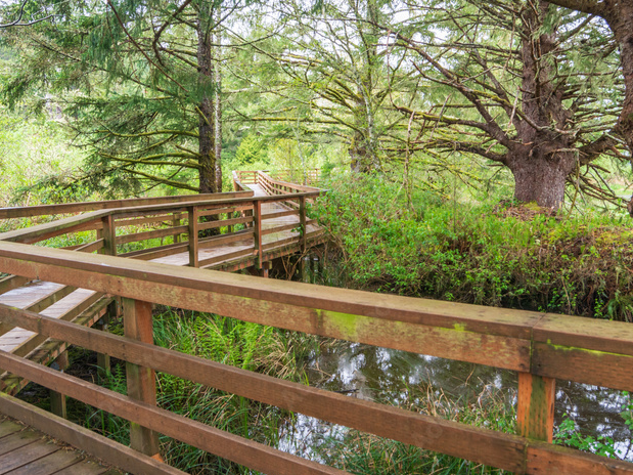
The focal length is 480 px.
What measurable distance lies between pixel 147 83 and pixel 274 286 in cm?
662

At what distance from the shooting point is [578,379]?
3.66 feet

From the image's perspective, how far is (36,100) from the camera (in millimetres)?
10480

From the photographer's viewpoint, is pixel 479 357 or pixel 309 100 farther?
pixel 309 100

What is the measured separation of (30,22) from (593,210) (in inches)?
348

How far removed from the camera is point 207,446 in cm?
211

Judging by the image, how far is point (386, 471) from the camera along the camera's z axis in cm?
337

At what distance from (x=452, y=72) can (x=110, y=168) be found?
7.34 m

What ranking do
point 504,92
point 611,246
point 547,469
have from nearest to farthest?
point 547,469 → point 611,246 → point 504,92

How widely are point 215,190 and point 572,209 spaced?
24.5ft

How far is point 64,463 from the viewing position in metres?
2.60

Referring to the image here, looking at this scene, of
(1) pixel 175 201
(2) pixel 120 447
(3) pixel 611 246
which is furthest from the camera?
(1) pixel 175 201

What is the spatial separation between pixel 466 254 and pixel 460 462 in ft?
15.1

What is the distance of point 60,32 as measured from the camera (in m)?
8.36

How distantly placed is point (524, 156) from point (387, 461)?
6837 millimetres

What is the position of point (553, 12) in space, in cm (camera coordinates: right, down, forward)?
(242, -230, 453)

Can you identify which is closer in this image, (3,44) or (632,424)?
(632,424)

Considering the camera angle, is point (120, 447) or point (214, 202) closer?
point (120, 447)

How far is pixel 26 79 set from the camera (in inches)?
342

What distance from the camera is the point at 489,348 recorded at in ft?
4.33

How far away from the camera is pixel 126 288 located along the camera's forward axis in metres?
2.27

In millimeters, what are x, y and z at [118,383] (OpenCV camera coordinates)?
(-1896, 1418, 5187)

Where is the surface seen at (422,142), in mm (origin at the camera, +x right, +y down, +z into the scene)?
(2063, -1821, 9002)
